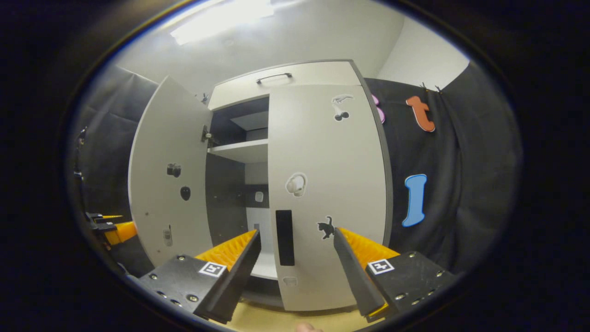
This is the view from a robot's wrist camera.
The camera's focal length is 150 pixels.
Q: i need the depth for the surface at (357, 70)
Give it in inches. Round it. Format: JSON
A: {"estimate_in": 13}
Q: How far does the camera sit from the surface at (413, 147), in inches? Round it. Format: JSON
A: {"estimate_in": 23}
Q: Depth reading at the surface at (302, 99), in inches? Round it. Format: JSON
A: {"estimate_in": 13}
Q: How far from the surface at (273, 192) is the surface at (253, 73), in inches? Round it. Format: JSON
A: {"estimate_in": 19}
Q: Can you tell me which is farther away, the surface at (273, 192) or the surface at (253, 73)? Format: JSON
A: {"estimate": "surface at (253, 73)"}
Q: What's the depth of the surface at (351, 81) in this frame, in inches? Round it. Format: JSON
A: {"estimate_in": 13}
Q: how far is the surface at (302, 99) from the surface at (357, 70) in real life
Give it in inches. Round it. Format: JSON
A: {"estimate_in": 9}
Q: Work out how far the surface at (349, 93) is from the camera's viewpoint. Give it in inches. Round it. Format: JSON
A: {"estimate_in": 13}
